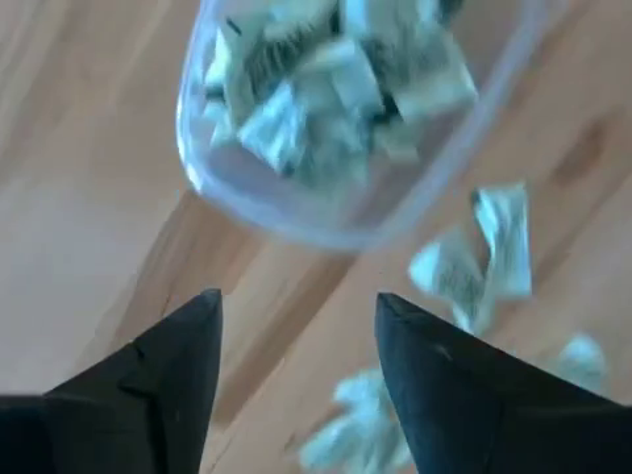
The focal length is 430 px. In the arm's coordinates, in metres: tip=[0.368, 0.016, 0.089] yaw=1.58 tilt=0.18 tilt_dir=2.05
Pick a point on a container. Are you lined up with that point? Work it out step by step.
Container: at (378, 206)
Going straight down, the gripper lands at: (257, 232)
Gap right in the image ≈ 0.057 m
Gap up in the image ≈ 0.010 m
Image right, in the arm's axes = (cos(yaw), sin(yaw)) = (cos(1.58), sin(1.58)) = (-0.009, 1.000)
Image up, in the arm's axes = (-sin(yaw), cos(yaw)) = (-1.000, -0.009)
Move = gap right × image right + gap up × image up = 0.057 × (-0.009, 1.000) + 0.010 × (-1.000, -0.009) = (-0.011, 0.057) m
New position = tip + move = (0.368, 0.016) + (-0.011, 0.057) = (0.357, 0.073) m
Length of the move = √((-0.011)² + 0.057²) = 0.058 m
Lined up (within 0.02 m)? 0.058 ≥ 0.02, so no
